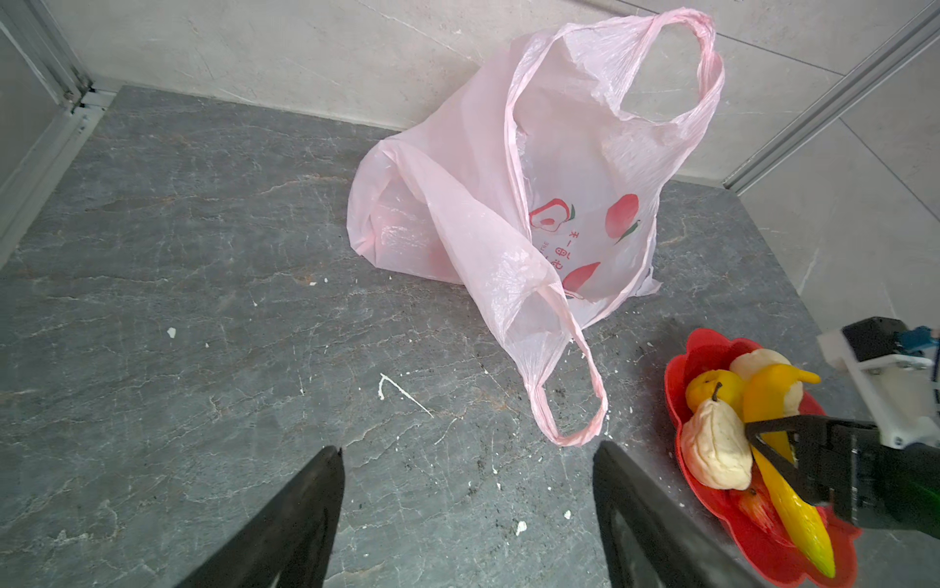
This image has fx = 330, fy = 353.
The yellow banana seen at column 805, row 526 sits 40.3 cm from the gripper's fingertips.
